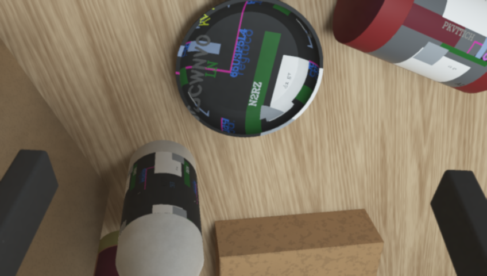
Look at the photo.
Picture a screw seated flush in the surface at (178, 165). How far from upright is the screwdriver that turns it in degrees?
90
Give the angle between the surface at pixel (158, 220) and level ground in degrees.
90
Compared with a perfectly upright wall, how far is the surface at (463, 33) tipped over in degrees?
82
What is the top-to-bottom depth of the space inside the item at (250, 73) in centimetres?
1.4
